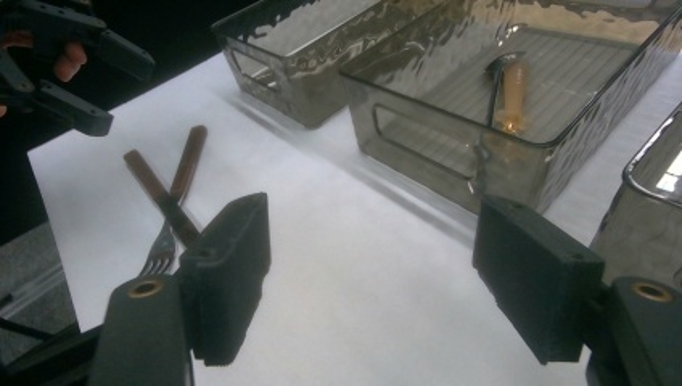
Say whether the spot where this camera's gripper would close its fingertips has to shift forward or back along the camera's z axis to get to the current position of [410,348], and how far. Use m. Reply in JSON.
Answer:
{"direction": "forward", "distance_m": 0.077}

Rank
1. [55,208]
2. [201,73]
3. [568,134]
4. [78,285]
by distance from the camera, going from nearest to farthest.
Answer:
1. [568,134]
2. [78,285]
3. [55,208]
4. [201,73]

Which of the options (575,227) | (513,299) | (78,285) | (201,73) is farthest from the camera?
(201,73)

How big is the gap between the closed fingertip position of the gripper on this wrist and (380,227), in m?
0.14

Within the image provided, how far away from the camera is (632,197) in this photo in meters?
0.14

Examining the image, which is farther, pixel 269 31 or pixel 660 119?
pixel 269 31

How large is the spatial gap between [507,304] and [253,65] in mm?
331

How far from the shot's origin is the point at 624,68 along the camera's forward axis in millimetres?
190

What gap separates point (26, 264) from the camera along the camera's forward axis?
1243 mm

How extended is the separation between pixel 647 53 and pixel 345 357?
0.838ft

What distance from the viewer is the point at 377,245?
23.8 centimetres

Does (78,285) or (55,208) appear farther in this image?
(55,208)

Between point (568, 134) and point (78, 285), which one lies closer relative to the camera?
point (568, 134)

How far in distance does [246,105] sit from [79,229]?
203 millimetres

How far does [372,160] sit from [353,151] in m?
0.02

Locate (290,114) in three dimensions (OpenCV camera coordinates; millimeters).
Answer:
(-50, -79, 351)

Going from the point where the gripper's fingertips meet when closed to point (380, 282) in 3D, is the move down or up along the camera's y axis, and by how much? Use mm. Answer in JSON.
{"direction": "down", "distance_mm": 49}

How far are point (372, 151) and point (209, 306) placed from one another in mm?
234

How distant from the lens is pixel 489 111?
290mm

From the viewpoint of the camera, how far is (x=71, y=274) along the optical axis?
0.28 m

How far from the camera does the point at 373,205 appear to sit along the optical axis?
262mm

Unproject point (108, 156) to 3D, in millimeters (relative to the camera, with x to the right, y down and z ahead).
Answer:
(-255, -40, 382)

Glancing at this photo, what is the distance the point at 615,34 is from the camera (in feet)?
1.08

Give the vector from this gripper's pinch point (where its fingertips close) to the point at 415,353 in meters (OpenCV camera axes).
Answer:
(0.032, 0.079, 0.075)

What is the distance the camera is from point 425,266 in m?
0.22

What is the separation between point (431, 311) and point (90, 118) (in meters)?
0.25

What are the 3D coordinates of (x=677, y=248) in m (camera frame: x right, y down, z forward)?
(0.136, 0.022, 0.141)
